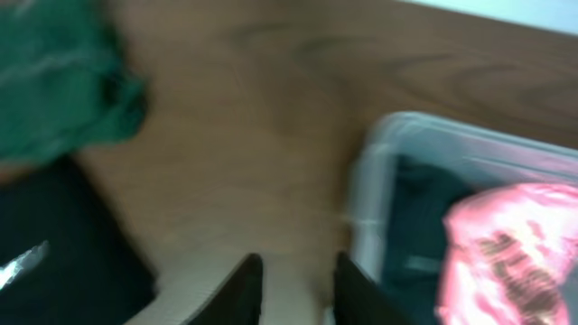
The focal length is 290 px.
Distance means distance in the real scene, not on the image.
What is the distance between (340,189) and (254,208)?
102 millimetres

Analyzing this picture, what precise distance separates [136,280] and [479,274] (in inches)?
13.08

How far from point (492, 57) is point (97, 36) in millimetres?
476

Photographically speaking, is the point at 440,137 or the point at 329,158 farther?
the point at 329,158

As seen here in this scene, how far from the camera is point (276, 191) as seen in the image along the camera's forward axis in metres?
0.337

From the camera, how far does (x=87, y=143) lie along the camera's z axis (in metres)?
0.298

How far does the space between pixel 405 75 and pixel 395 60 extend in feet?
0.079

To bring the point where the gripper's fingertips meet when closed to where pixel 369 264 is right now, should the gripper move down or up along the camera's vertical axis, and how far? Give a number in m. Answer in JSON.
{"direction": "down", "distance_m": 0.043}

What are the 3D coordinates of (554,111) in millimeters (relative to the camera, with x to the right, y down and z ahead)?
(352, -68, 387)

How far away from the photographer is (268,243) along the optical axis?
32.9 cm

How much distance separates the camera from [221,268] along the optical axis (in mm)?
320

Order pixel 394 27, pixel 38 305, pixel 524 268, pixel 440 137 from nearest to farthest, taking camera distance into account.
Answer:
pixel 440 137, pixel 38 305, pixel 524 268, pixel 394 27

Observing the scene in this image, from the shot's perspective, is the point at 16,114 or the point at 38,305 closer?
the point at 38,305

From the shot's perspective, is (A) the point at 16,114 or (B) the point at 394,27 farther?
(B) the point at 394,27

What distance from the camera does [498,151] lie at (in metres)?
0.237

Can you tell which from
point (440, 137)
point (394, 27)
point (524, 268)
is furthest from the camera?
point (394, 27)

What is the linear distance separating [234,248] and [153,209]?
3.89 inches

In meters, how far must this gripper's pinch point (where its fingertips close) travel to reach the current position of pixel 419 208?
0.241

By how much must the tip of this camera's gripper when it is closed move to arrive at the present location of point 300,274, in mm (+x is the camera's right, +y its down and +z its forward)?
(11, 92, 232)

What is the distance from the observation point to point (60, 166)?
0.964ft

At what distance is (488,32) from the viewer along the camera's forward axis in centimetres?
39.2

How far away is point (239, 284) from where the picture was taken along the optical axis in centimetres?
7.1

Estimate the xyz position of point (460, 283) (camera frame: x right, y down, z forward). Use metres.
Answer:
(0.162, 0.117, 0.280)

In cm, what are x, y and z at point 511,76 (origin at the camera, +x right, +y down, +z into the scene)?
(29.4, -11.5, 38.7)

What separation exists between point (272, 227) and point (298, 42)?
226mm

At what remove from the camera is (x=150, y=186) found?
1.062ft

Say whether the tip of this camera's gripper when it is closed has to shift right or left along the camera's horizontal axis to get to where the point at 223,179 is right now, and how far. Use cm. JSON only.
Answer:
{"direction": "left", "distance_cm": 7.6}
